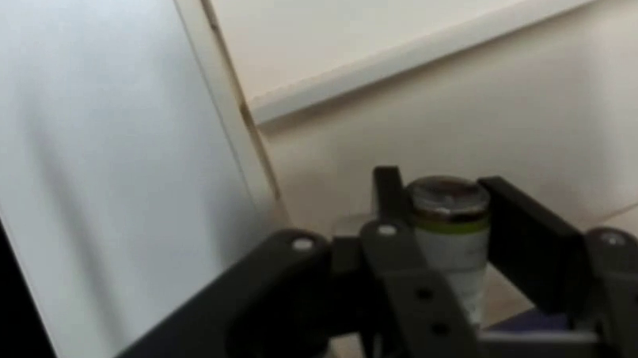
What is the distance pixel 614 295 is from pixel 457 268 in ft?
0.203

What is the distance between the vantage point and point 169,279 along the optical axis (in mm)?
196

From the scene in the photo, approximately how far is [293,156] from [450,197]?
0.186ft

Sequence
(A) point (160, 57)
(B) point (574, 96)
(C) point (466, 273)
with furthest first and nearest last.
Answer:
1. (B) point (574, 96)
2. (A) point (160, 57)
3. (C) point (466, 273)

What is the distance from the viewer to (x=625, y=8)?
0.658 ft

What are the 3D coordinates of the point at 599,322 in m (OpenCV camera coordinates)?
(0.046, 0.023, 0.095)

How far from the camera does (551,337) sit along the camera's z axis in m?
0.099

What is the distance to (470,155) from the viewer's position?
0.204m

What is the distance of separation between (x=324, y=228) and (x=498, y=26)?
0.091m

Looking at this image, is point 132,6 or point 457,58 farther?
point 457,58

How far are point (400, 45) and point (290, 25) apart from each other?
0.036 metres

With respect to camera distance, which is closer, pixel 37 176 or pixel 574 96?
pixel 37 176

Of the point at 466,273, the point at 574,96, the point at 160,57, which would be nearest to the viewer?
the point at 466,273

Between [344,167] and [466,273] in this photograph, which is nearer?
[466,273]

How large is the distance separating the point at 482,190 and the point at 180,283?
103mm

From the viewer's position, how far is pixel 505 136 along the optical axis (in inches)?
8.04

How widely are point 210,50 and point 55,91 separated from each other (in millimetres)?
48

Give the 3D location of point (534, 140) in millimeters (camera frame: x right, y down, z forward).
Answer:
(78, -14, 206)

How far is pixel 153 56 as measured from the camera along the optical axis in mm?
179

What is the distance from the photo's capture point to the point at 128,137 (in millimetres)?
184

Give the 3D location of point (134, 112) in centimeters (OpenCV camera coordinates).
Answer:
(-5.8, -2.1, 18.2)

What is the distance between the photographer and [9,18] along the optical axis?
0.172m

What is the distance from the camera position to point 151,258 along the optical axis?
19.4 cm
